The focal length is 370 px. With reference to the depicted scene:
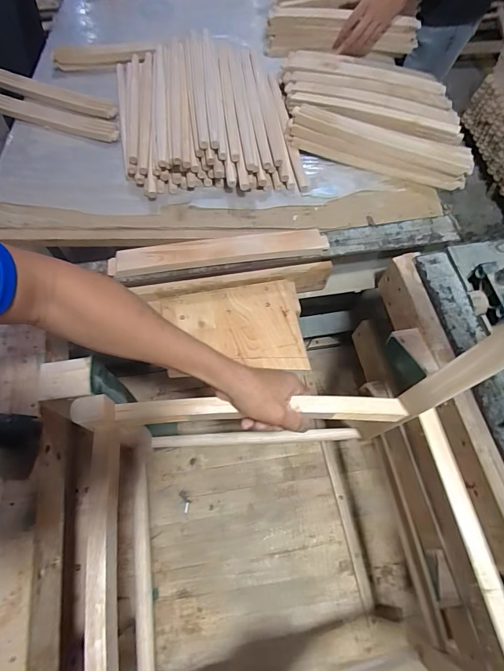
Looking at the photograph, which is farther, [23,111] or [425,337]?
[23,111]

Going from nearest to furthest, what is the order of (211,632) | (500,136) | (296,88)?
1. (211,632)
2. (296,88)
3. (500,136)

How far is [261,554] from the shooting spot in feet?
2.86

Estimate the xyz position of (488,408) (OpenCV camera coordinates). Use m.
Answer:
(0.348, 0.107, 0.573)

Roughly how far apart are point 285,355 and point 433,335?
0.25 meters

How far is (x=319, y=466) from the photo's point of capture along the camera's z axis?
951 mm

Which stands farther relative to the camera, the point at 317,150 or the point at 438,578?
the point at 317,150

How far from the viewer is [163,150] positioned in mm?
799

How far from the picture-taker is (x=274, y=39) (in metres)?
1.01

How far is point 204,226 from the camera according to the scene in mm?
793

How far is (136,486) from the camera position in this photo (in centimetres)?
60.0

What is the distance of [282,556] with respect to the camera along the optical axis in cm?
86.9

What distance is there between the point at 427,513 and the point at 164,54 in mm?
1191

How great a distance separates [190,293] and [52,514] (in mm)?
415

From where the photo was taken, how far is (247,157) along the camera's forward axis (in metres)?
0.79

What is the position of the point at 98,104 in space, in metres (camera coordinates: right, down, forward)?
(-0.376, -0.567, 0.884)

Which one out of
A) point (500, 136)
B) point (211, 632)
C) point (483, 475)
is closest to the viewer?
point (483, 475)

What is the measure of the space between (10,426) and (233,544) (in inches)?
23.37

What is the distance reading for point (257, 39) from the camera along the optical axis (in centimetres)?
103.7

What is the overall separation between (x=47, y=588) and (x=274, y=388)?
411 mm

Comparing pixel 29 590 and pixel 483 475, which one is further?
pixel 483 475

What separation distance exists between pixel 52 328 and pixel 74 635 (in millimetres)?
710

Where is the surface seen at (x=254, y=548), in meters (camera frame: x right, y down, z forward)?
(0.003, 0.490, 0.875)
